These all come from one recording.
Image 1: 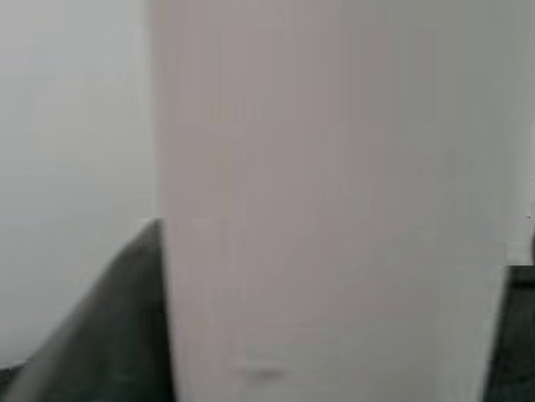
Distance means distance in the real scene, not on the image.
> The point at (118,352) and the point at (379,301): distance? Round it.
roughly 1in
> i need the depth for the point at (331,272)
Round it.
roughly 2in
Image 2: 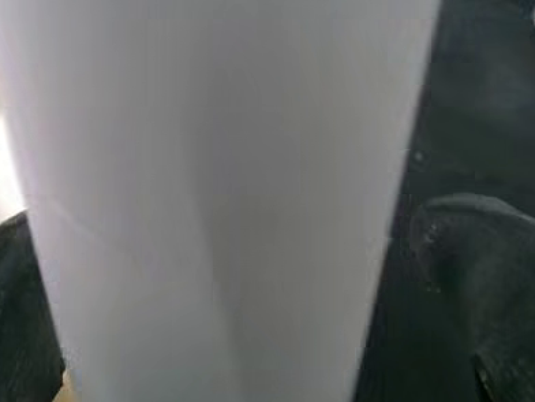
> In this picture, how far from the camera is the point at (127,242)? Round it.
roughly 2in
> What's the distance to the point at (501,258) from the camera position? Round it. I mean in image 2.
roughly 3in
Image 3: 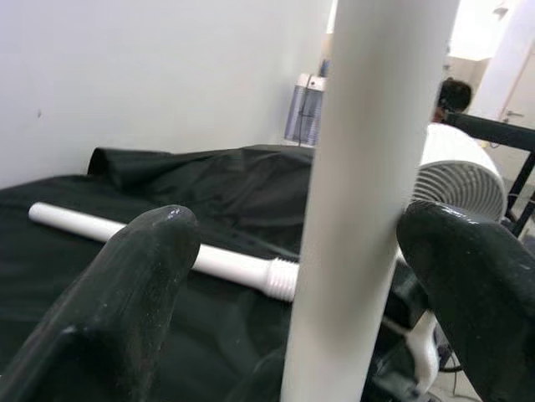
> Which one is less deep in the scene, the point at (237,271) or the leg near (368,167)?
the leg near (368,167)
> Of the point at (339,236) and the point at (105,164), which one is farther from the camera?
the point at (105,164)
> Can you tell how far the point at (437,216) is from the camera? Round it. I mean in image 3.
roughly 3in
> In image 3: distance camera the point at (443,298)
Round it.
roughly 3in
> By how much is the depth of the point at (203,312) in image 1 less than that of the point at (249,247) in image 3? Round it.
18in
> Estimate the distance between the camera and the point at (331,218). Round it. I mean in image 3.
roughly 4in
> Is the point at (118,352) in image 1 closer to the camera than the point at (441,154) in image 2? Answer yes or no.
yes
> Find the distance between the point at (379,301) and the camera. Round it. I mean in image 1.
roughly 2in
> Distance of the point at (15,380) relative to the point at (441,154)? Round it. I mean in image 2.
roughly 8in
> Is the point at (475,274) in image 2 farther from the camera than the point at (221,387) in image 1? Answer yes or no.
yes
